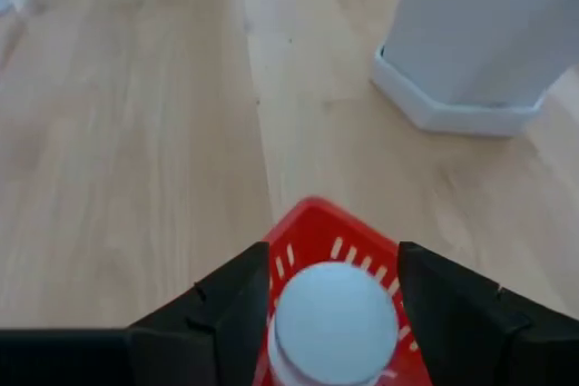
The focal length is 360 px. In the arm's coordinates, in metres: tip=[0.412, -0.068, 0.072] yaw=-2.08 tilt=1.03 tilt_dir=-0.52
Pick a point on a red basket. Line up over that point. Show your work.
Red basket: pixel (320, 235)
Spot straight below the gripper: (331, 262)
Gap right in the image ≈ -0.001 m
Gap up in the image ≈ 0.024 m
Image right, in the arm's axes = (cos(yaw), sin(yaw)) = (cos(-2.08), sin(-2.08)) = (-0.487, -0.873)
Image up, in the arm's axes = (-sin(yaw), cos(yaw)) = (0.873, -0.487)
Move = gap right × image right + gap up × image up = -0.001 × (-0.487, -0.873) + 0.024 × (0.873, -0.487) = (0.021, -0.011) m
New position = tip + move = (0.412, -0.068) + (0.021, -0.011) = (0.433, -0.079) m
Length of the move = √(0.021² + (-0.011)²) = 0.024 m
Lined up before the move (within 0.02 m)? 0.024 ≥ 0.02, so no
